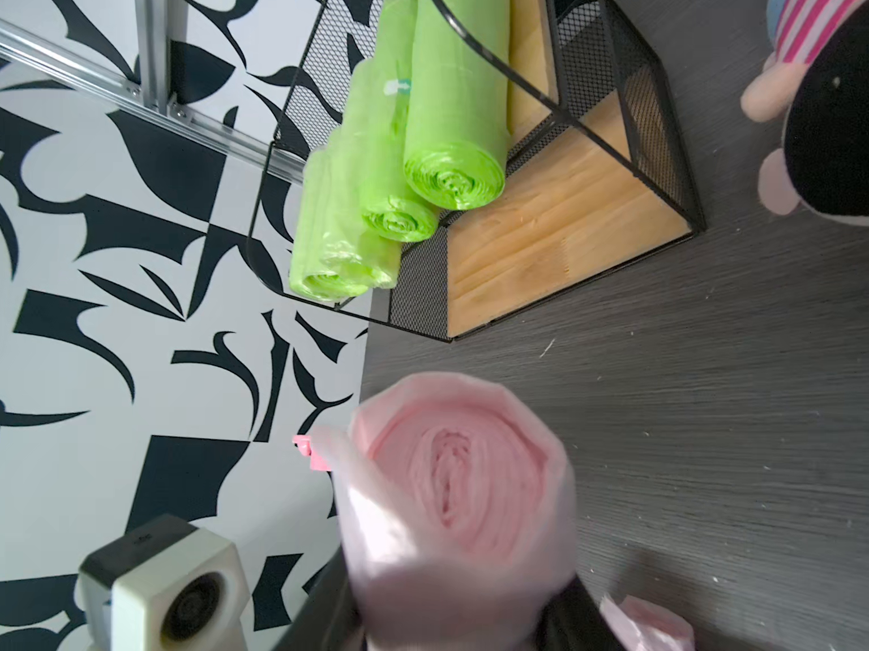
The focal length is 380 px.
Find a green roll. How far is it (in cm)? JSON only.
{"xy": [455, 138], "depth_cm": 17.0}
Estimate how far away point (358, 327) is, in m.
0.787
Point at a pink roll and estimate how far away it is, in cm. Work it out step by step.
Position in the image: (451, 468)
Edges: (342, 543), (573, 483)
Size in the image = sqrt((573 - 342)^2 + (543 - 483)^2) = 239 px
Real size ≈ 4.4 cm
Distance = focal length * real size / size in the image = 380 * 4.4 / 239 = 7.0 cm
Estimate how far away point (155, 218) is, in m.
0.610
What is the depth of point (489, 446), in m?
0.080
